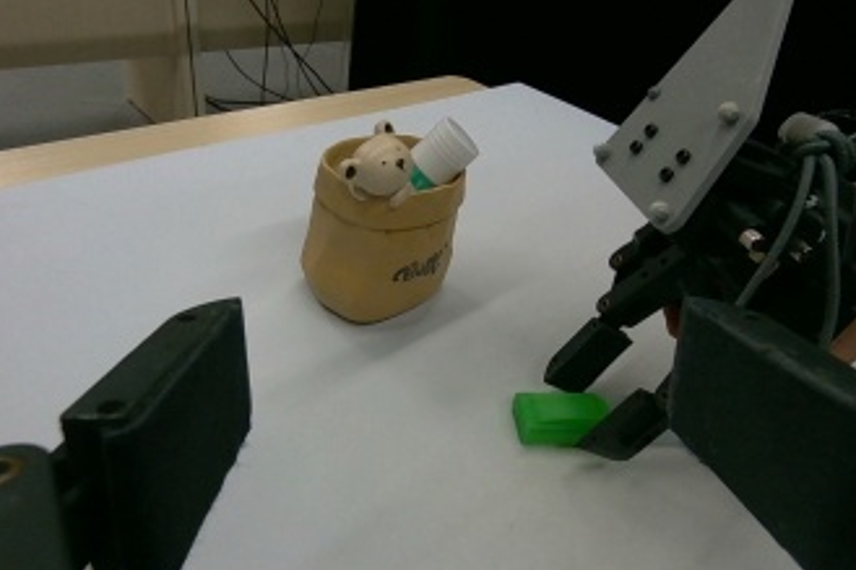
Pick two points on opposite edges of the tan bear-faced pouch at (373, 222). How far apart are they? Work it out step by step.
Actual size ≈ 7.4 cm
Edge pixels: (311, 210), (451, 239)
Size in the image = √((451 − 311)² + (239 − 210)²) = 143 px
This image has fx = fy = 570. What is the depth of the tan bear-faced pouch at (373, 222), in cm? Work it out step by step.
Depth = focal length × actual size ÷ size in the image = 570 × 7.4 ÷ 143 = 29.5 cm
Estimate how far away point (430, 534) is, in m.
0.216
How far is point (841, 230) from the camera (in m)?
0.182
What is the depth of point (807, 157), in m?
0.175
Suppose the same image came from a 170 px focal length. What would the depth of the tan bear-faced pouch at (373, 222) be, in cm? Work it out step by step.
Depth = focal length × actual size ÷ size in the image = 170 × 7.4 ÷ 143 = 8.8 cm
